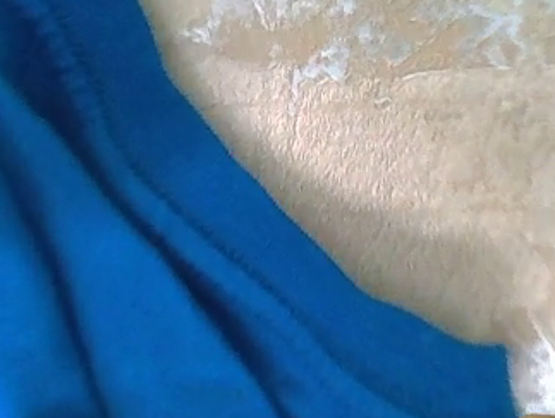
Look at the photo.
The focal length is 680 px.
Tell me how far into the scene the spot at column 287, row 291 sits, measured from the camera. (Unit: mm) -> around 130 millimetres
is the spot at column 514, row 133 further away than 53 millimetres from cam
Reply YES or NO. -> YES
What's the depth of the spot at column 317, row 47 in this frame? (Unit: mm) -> around 124 millimetres
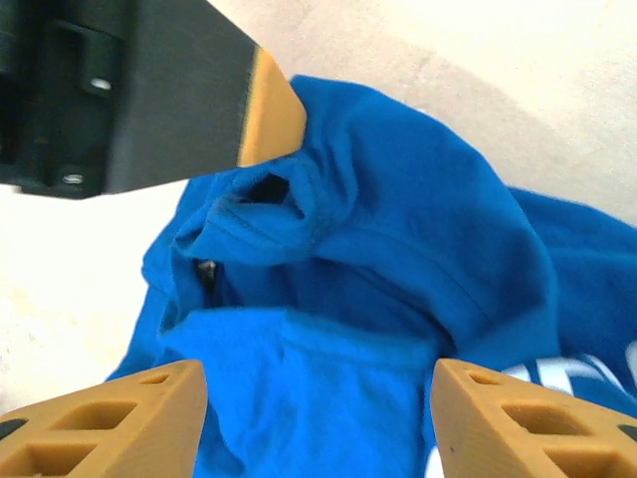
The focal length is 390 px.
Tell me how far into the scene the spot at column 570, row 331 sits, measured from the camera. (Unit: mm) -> around 133 millimetres
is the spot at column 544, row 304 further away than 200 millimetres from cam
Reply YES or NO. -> NO
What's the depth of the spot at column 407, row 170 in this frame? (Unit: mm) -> around 145 millimetres
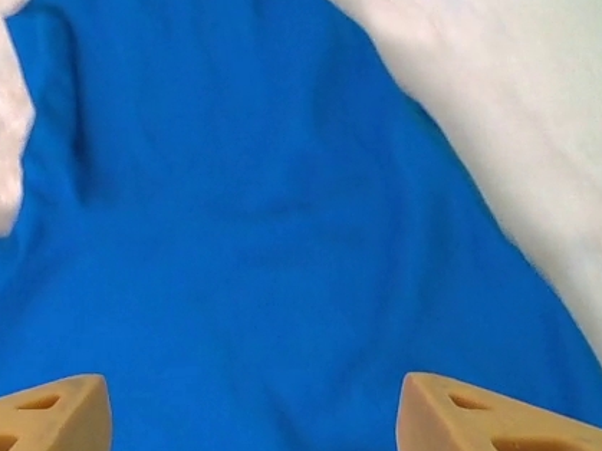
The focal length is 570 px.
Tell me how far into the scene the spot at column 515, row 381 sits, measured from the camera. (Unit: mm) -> around 242 millimetres
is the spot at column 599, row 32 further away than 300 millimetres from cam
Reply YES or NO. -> NO
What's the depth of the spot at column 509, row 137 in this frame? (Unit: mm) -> around 243 millimetres
